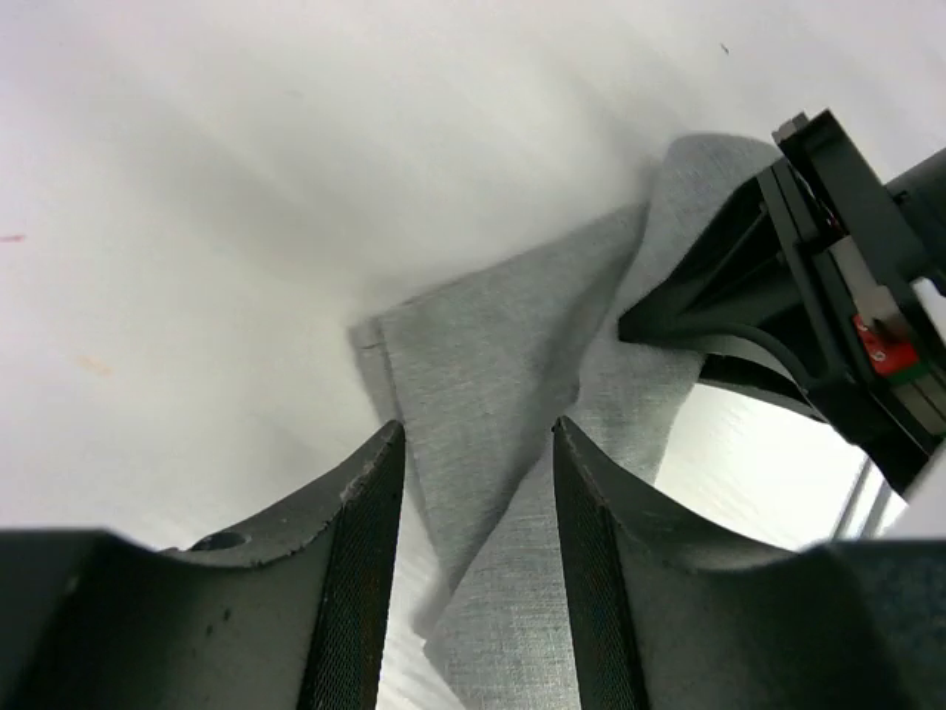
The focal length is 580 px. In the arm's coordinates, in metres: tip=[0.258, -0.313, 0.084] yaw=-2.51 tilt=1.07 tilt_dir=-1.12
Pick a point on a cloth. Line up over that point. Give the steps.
Cloth: at (478, 363)
Going straight down, the gripper lands at: (415, 437)
Error right in the picture ≈ 0.025 m
Error up in the picture ≈ 0.030 m
Picture right, in the arm's axes = (cos(yaw), sin(yaw)) = (cos(-2.51), sin(-2.51)) = (-0.807, -0.590)
Picture up, in the arm's axes = (-sin(yaw), cos(yaw)) = (0.590, -0.807)
Move = error right × picture right + error up × picture up = 0.025 × (-0.807, -0.590) + 0.030 × (0.590, -0.807) = (-0.002, -0.039) m
Target = tip + move = (0.258, -0.313) + (-0.002, -0.039) = (0.256, -0.352) m
Length of the move = √((-0.002)² + (-0.039)²) = 0.039 m
Lined up to begin with (within 0.02 m)? 0.039 ≥ 0.02, so no
